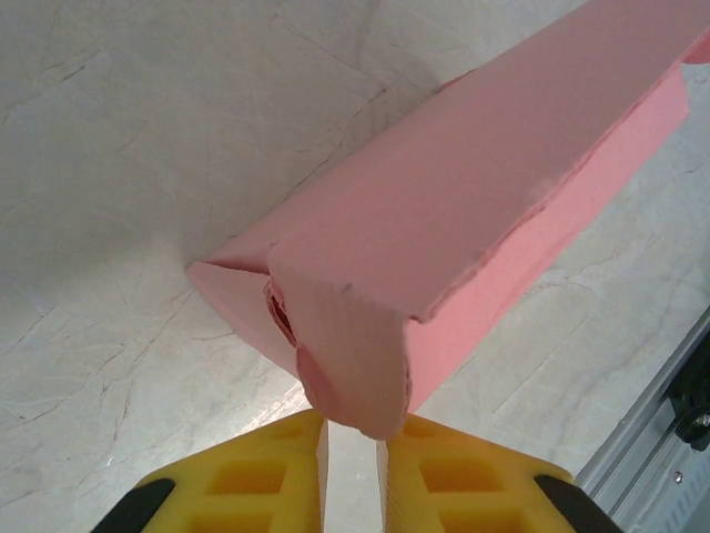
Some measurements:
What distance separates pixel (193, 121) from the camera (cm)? 16.6
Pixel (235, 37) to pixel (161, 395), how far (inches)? 5.6
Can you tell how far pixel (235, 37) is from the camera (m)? 0.172
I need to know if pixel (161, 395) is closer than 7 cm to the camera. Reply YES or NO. NO.
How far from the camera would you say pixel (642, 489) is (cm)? 33.6
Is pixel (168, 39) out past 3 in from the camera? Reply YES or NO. YES.
